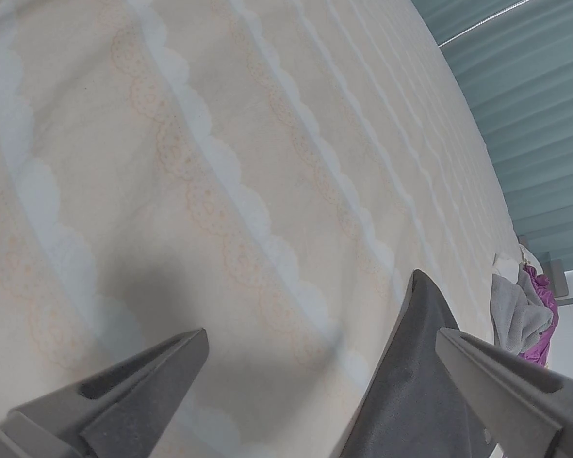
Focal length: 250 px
I want to know how far point column 421, row 214 is from the camera.
A. 241 mm B. 131 mm
A
Can you tell how far point column 288, row 195 is from the camera?
A. 242 mm B. 142 mm
B
Given point column 521, row 128 and point column 378, row 311, return the one closer to the camera.
A. point column 521, row 128 B. point column 378, row 311
B
Is point column 543, row 101 nearer to the point the photo was taken from than point column 224, row 58?
A. No B. Yes
A
What distance is point column 204, row 375 from the camera at?
A. 47 mm B. 94 mm C. 23 mm D. 189 mm
B
